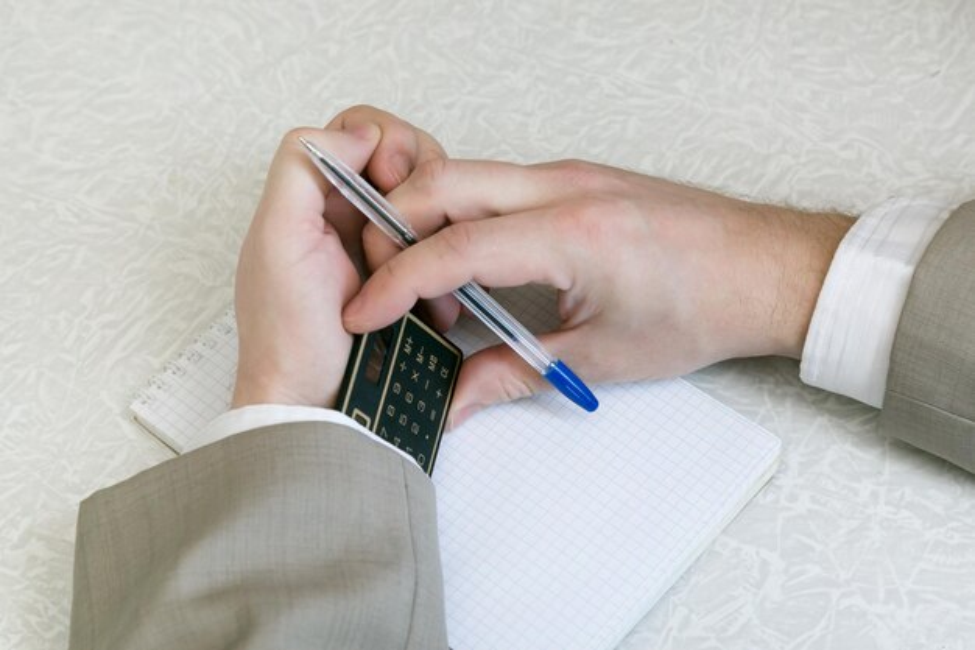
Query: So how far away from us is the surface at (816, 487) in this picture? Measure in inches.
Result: approximately 29.2 inches
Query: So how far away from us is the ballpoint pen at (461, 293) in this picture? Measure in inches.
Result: approximately 29.3 inches
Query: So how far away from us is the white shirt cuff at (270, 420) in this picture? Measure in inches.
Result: approximately 28.0 inches
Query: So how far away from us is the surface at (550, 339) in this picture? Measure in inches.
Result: approximately 29.5 inches
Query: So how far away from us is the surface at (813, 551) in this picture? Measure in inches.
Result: approximately 28.5 inches
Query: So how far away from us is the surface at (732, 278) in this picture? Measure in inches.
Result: approximately 29.8 inches
